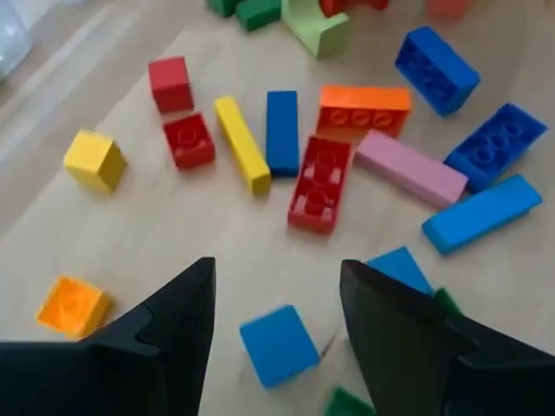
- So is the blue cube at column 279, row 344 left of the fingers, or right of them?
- Right, as far as I can tell.
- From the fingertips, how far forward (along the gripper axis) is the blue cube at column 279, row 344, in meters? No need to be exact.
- Something like 0.05 m.
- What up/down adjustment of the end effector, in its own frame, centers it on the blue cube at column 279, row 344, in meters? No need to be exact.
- Jog 0.07 m down.
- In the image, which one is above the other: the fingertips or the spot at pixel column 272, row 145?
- The spot at pixel column 272, row 145 appears above the fingertips in the image.
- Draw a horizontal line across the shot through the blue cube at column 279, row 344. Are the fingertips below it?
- No.
